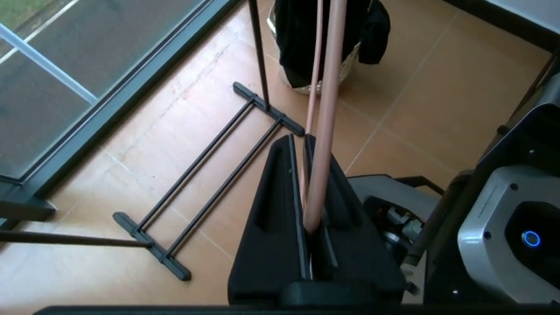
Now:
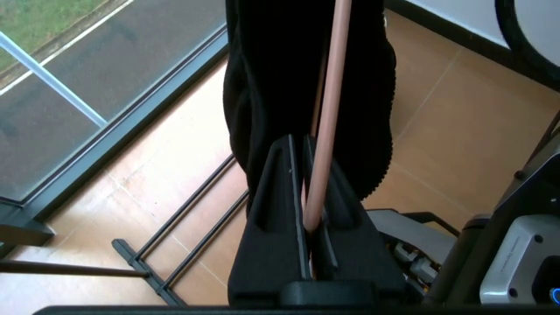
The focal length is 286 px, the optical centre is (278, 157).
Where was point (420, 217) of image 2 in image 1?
[412, 181]
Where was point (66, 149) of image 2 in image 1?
[59, 126]
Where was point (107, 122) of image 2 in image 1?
[97, 98]
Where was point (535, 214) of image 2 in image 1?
[513, 165]
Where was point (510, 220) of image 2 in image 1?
[489, 172]
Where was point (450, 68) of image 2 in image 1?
[445, 32]
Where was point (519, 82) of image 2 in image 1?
[514, 45]
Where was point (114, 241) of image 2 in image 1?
[115, 215]
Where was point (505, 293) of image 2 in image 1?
[480, 237]
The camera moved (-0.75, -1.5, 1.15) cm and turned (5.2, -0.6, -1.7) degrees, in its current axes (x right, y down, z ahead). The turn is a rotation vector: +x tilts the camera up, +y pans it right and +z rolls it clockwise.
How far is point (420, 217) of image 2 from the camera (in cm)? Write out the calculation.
In image 1: (412, 181)
Lens distortion: small
Corrected for the turn = (412, 181) rotated by (-5.2, 0.6, 1.7) degrees = (416, 212)
Disparity in y = 212 − 217 = -5 px, too small to triangulate
Depth ≈ 89.7 cm
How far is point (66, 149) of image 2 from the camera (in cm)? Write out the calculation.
In image 1: (59, 126)
Lens distortion: small
Corrected for the turn = (59, 126) rotated by (-5.2, 0.6, 1.7) degrees = (66, 146)
Disparity in y = 146 − 149 = -3 px, too small to triangulate
Depth ≈ 114.3 cm
